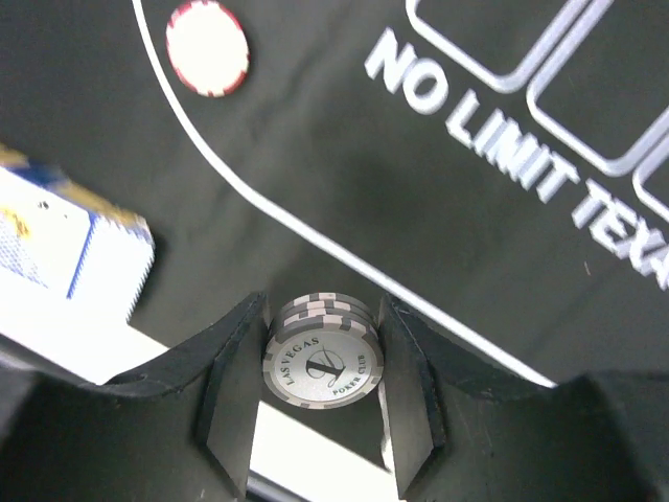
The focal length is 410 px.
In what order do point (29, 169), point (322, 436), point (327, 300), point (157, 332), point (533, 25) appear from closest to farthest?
point (327, 300) → point (533, 25) → point (29, 169) → point (157, 332) → point (322, 436)

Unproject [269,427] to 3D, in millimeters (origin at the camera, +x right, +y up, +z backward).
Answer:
(-47, -133, -306)

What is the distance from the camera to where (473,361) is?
86 mm

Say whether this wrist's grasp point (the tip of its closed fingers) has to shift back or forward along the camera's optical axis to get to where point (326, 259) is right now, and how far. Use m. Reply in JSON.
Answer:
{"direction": "forward", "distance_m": 0.107}

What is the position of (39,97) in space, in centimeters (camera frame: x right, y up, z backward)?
(-16.8, 8.7, -23.3)

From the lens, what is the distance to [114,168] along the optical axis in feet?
0.803

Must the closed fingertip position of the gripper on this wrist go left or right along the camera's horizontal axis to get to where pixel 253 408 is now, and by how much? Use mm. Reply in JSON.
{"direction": "left", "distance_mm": 20}

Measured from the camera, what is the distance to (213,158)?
23.9cm

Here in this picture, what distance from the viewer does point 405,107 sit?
0.222 metres

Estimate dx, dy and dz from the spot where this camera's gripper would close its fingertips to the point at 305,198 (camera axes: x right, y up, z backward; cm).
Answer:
(-1.3, 4.9, -9.4)

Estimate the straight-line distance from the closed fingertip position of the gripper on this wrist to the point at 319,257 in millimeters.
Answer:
108

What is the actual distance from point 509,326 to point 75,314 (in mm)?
293

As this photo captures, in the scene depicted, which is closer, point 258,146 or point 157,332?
point 258,146

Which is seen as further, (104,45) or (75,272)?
(75,272)

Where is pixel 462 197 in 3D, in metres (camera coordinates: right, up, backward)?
(0.075, 0.030, -0.237)

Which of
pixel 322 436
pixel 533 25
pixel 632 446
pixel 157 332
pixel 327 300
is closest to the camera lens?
pixel 632 446

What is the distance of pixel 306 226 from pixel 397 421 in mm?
158

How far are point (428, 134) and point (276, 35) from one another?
9.6 centimetres

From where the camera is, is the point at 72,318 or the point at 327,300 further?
the point at 72,318

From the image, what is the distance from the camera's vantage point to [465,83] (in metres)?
0.216

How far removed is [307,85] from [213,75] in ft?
0.161

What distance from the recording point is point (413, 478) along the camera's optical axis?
88 mm

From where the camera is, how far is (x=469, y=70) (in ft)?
0.702

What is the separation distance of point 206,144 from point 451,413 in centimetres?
21.3

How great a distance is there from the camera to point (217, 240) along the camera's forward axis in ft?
0.842

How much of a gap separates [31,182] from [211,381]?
0.222 meters

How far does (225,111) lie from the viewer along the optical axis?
229 millimetres
